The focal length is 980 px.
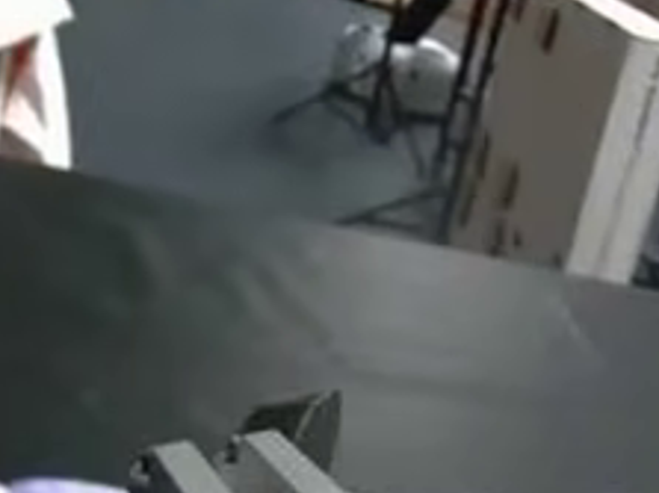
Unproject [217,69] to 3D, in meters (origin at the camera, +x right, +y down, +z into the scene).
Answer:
(-0.430, -0.703, 3.915)

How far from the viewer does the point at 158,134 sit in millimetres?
3123

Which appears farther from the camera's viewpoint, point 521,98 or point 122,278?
point 521,98

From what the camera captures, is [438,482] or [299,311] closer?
[438,482]

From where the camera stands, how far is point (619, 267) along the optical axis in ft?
4.77

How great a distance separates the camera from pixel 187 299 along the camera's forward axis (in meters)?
0.54

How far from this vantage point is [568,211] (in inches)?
57.71

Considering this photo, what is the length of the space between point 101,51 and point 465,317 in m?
3.38

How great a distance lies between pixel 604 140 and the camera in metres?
1.37

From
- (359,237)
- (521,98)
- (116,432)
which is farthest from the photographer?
(521,98)

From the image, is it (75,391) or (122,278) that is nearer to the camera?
(75,391)

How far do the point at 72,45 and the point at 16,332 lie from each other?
343.9 cm

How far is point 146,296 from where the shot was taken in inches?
21.21

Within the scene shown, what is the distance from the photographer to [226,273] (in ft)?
1.90

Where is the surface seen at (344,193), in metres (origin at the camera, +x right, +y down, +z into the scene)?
(0.054, -0.166, 3.026)

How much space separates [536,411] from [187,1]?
180.74 inches

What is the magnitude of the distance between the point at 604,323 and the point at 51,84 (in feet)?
2.79

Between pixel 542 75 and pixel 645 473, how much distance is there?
1.30 meters

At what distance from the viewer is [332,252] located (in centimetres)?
63.6

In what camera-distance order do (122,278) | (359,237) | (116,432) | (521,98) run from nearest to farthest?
1. (116,432)
2. (122,278)
3. (359,237)
4. (521,98)

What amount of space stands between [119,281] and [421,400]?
175 mm

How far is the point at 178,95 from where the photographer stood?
11.491 feet

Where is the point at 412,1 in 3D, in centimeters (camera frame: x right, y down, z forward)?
(33.1, -97.1, 379.5)
